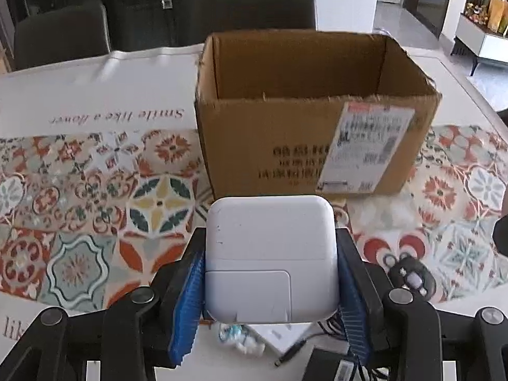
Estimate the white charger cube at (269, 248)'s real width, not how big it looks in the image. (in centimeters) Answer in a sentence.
A grasp on the white charger cube at (269, 248) requires a jaw opening of about 4.1 centimeters.
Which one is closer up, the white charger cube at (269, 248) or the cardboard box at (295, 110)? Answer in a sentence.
Of the white charger cube at (269, 248) and the cardboard box at (295, 110), the lower depth value goes to the white charger cube.
